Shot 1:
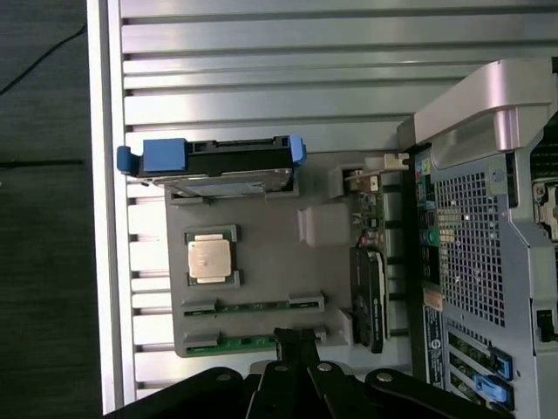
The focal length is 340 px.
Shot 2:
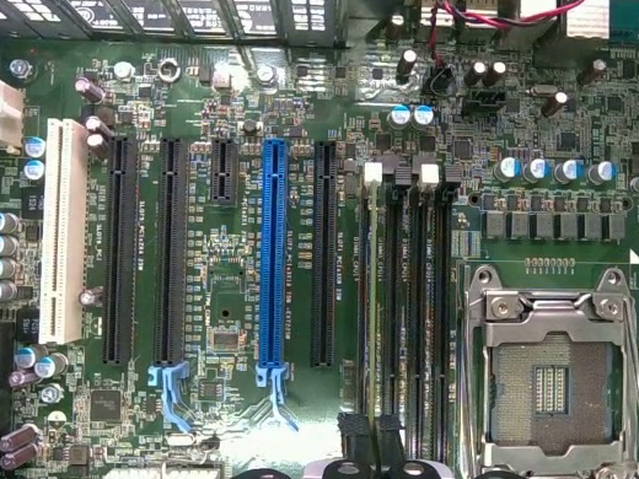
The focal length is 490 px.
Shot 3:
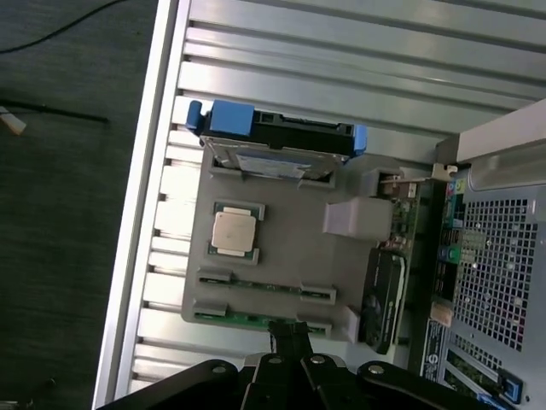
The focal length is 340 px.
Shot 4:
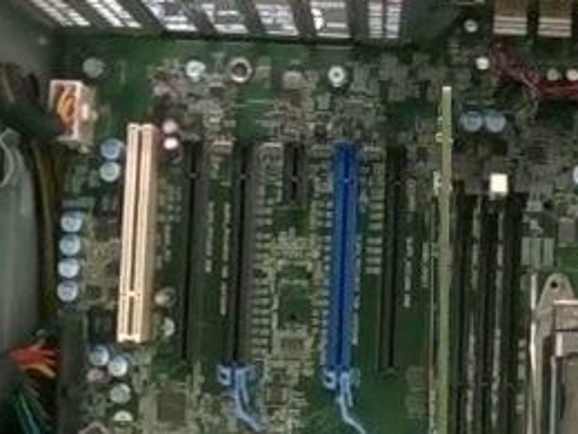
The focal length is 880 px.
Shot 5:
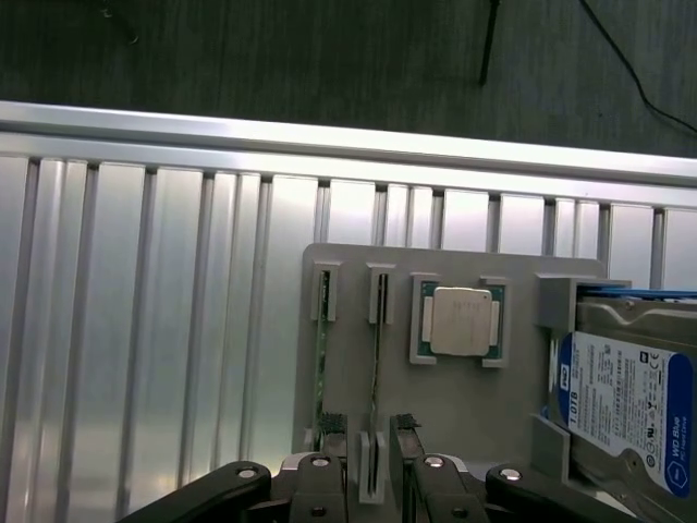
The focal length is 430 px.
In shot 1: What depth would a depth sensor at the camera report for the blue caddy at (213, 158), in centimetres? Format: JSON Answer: {"estimate_cm": 22.1}
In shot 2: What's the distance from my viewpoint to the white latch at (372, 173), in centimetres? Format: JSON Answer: {"estimate_cm": 18.5}
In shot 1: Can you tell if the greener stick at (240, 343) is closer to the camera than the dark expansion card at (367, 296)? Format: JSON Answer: {"estimate": false}
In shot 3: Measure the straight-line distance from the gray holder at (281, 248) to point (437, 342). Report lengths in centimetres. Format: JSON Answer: {"estimate_cm": 19.5}
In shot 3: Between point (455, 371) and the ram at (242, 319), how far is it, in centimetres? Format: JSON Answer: {"estimate_cm": 21.8}
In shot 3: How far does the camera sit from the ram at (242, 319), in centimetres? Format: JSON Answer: {"estimate_cm": 34.9}
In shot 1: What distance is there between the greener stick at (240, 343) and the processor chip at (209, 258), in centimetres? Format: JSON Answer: {"estimate_cm": 9.3}
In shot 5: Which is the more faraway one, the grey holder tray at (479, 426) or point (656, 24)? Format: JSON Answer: {"estimate": "point (656, 24)"}
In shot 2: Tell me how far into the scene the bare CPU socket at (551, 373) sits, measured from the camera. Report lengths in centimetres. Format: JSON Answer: {"estimate_cm": 19.5}
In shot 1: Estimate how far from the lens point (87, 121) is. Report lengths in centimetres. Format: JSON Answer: {"estimate_cm": 122.0}
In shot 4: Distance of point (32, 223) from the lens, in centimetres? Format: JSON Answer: {"estimate_cm": 36.1}
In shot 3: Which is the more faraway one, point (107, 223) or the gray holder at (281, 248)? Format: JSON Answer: {"estimate": "point (107, 223)"}
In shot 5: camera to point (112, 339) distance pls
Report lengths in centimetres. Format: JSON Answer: {"estimate_cm": 28.6}
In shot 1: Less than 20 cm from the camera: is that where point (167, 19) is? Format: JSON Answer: {"estimate": false}
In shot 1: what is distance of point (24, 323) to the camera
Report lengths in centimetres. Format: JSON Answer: {"estimate_cm": 118.0}
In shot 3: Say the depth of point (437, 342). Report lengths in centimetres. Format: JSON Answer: {"estimate_cm": 35.8}
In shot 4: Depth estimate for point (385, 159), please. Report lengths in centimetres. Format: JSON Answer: {"estimate_cm": 35.6}
